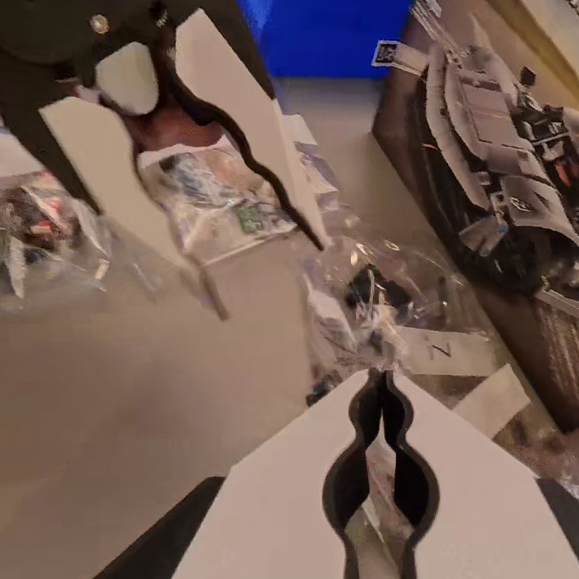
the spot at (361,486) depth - 0.100 meters
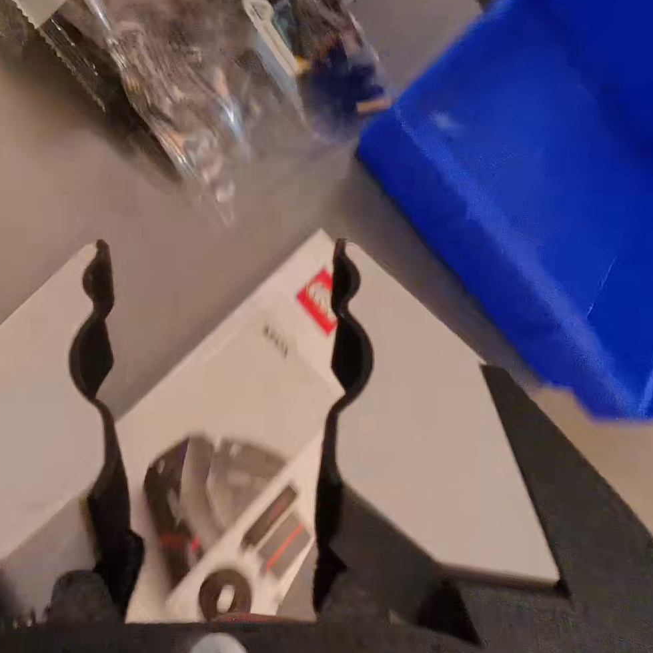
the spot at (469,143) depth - 0.359 meters
